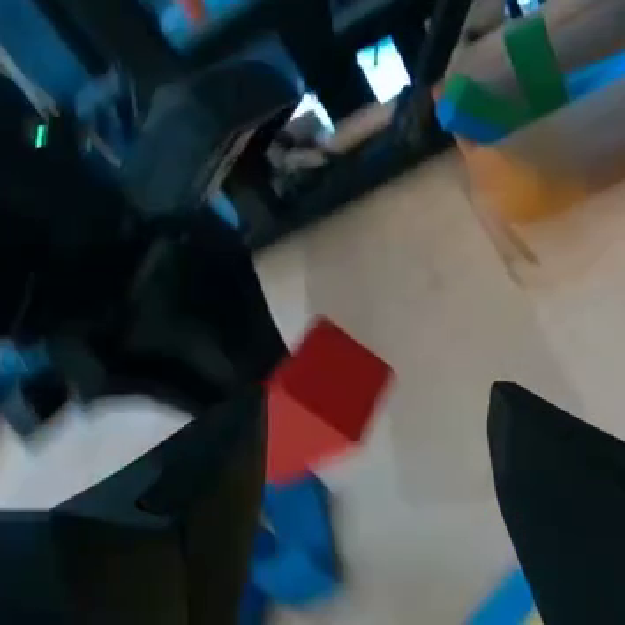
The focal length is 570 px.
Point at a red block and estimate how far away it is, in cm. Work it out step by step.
Pixel: (329, 380)
Endpoints: (271, 380), (356, 444)
Apparent size = sqrt((356 - 271)^2 + (444 - 380)^2) = 106 px
Physical size: about 3.1 cm
Depth = focal length * physical size / apparent size = 570 * 3.1 / 106 = 16.7 cm
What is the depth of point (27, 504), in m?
0.46
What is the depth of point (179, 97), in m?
0.14
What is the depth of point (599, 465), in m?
0.07
